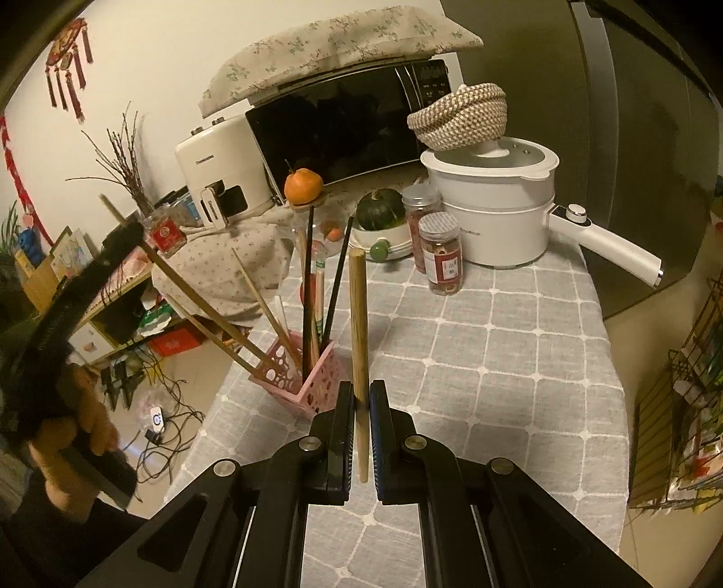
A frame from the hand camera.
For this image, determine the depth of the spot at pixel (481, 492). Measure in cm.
That's 6.4cm.

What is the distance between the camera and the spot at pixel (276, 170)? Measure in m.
It's roughly 0.541m from the lens.

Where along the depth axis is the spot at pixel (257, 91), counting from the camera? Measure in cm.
Roughly 38.1cm.

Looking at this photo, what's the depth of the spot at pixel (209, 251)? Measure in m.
Its depth is about 0.670m.

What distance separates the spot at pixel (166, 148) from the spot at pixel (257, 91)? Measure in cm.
Around 60.6cm.

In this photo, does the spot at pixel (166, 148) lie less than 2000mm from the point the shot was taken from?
yes

